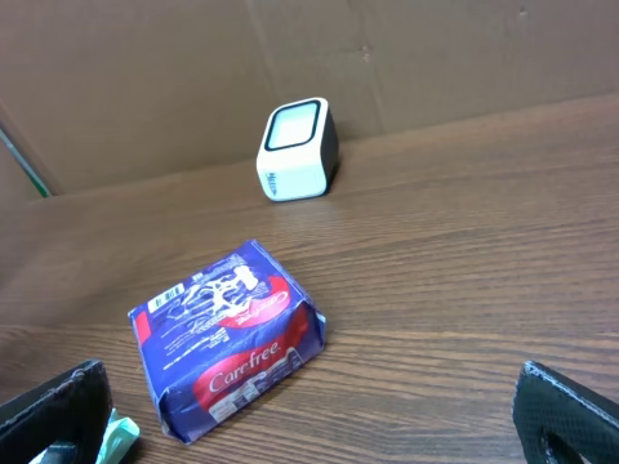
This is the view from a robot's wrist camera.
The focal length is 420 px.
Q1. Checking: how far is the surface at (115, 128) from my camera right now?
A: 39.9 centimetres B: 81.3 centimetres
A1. B

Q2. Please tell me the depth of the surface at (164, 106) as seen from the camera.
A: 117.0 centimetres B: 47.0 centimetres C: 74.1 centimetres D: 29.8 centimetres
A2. C

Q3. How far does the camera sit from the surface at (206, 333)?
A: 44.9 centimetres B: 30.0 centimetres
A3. B

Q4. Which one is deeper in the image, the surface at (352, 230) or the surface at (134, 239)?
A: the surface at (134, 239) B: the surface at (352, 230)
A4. A

